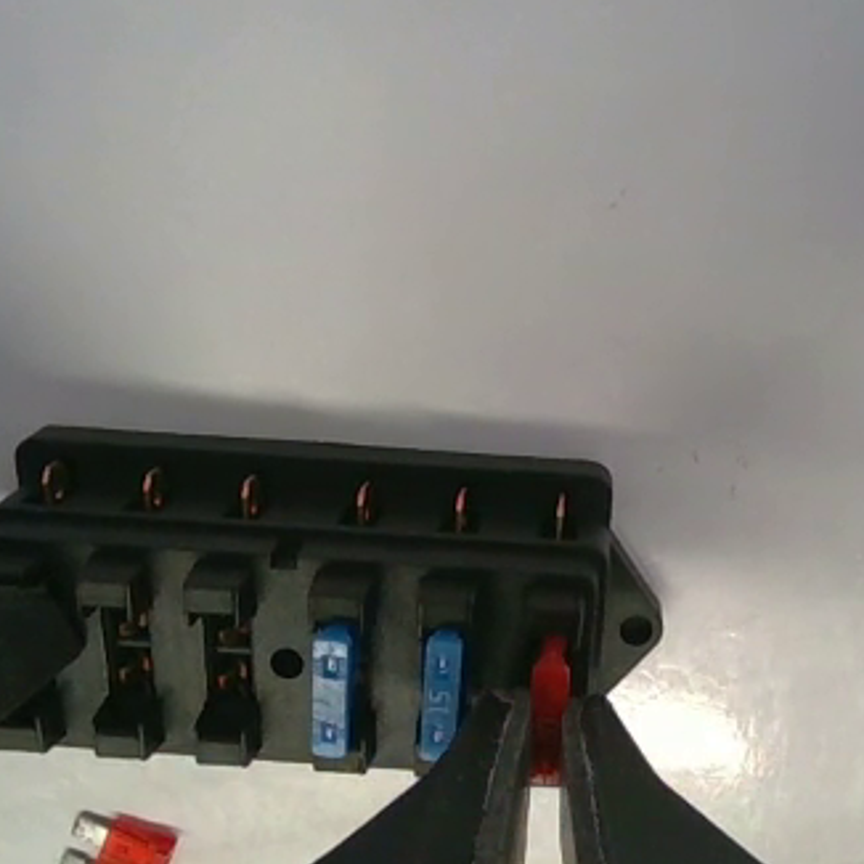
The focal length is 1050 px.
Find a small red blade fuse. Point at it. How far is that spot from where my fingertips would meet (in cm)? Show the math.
Where the fingertips would meet: pixel (524, 716), depth ≈ 14.9 cm
Small red blade fuse: pixel (552, 682), depth ≈ 14.9 cm
Forward = object depth − fingertip depth = 14.9 − 14.9 = 0.0 cm
Right of the fingertips ≈ 0.4 cm
Down from the fingertips ≈ -0.5 cm
Straight-line distance = √(forward² + right² + down²) = √(0.0² + 0.4² + (-0.5)²) = 0.6 cm
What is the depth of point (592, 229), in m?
0.154
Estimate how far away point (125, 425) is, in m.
0.166
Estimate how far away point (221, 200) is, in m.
0.153
